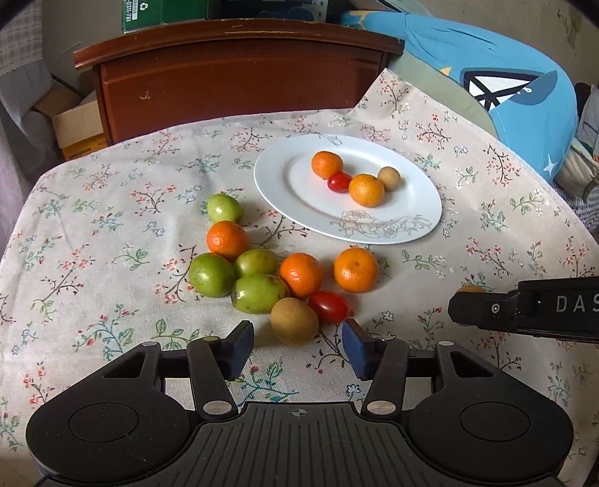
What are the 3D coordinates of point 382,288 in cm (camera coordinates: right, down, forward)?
(6.4, 2.3, 20.8)

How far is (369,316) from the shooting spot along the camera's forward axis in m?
0.189

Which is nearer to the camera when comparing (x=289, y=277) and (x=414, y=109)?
(x=289, y=277)

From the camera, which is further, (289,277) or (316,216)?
(316,216)

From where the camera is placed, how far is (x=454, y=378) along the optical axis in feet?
0.221

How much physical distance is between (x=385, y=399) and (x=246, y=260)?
0.142 meters

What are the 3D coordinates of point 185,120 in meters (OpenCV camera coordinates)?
(-0.167, -0.201, 0.348)

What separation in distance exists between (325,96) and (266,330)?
1.271 ft

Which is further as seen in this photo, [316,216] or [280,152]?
[280,152]

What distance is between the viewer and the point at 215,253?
193 millimetres

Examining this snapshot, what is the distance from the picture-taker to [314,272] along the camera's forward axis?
0.184 metres

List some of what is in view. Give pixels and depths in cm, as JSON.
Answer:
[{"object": "dark wooden headboard", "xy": [240, 75], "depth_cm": 32.7}, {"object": "small brown fruit", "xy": [389, 178], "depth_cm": 27.9}, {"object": "floral cloth", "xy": [112, 232], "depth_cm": 21.9}, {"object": "white plate", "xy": [393, 229], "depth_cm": 23.9}, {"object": "cherry tomato", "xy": [328, 306], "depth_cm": 17.6}, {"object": "cardboard box", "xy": [79, 127], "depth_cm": 35.3}]

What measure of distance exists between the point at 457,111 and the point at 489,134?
65 mm

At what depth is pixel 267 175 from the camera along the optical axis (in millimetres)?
274

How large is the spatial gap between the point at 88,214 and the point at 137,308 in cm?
14.9

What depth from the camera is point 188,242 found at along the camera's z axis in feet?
0.720

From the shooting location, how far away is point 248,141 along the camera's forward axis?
1.118 ft

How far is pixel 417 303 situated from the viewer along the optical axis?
200 millimetres
